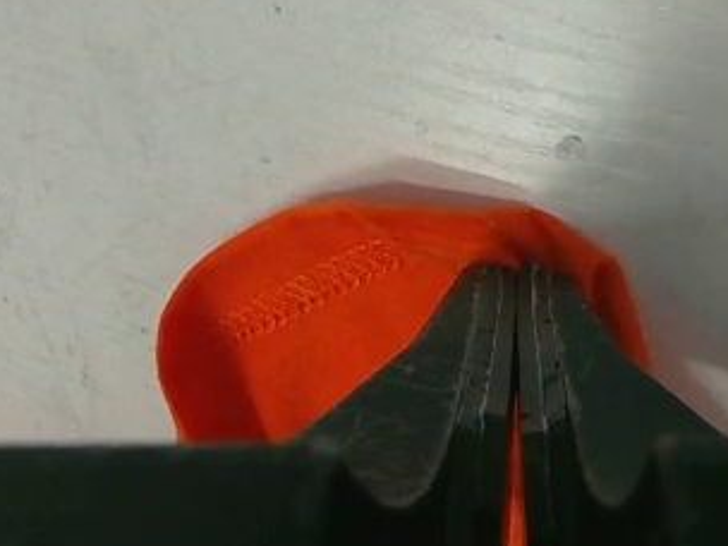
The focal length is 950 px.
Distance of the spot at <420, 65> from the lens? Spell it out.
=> fourteen centimetres
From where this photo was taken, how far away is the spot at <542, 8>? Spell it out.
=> thirteen centimetres
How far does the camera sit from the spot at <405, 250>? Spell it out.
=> sixteen centimetres
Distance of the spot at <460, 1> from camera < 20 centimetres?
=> yes
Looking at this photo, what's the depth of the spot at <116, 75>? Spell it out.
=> eighteen centimetres
